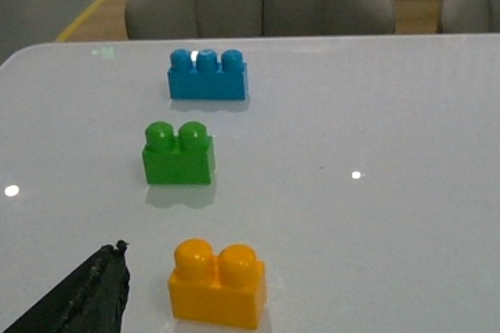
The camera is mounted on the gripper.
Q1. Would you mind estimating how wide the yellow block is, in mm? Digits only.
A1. 67

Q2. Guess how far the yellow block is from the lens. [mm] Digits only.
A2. 381

